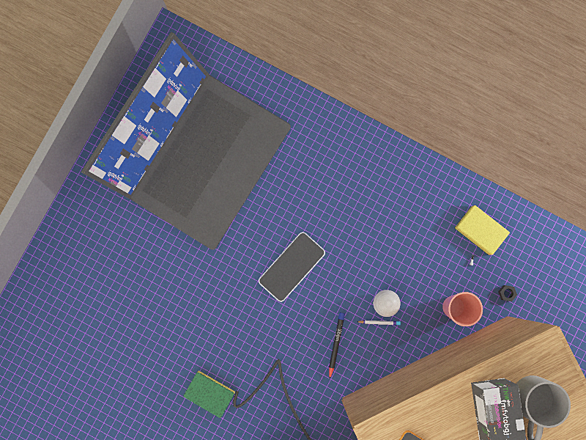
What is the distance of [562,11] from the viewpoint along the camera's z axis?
2545 millimetres

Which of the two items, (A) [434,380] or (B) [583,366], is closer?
(A) [434,380]

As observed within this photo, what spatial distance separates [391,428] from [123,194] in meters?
0.730

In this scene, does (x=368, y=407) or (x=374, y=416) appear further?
(x=368, y=407)

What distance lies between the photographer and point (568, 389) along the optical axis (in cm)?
128.0

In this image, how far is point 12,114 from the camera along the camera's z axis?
8.250 ft

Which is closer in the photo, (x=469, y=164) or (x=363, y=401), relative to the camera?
(x=363, y=401)

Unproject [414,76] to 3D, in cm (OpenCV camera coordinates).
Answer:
(42.0, -49.3, 252.7)

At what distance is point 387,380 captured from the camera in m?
1.520

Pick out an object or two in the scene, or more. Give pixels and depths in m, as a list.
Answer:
- mug (543,404): 1.274 m
- pencil (380,322): 1.574 m

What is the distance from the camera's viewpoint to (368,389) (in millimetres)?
1521

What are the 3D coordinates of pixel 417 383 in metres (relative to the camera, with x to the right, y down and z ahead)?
(0.230, 0.303, 1.360)

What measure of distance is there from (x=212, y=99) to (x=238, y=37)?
1.002 meters

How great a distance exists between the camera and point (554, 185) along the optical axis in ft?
8.202

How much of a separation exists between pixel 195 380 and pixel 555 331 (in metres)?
0.727

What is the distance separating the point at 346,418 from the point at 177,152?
675 millimetres

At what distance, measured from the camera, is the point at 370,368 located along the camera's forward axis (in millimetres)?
1573

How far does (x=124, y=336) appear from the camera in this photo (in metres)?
1.577
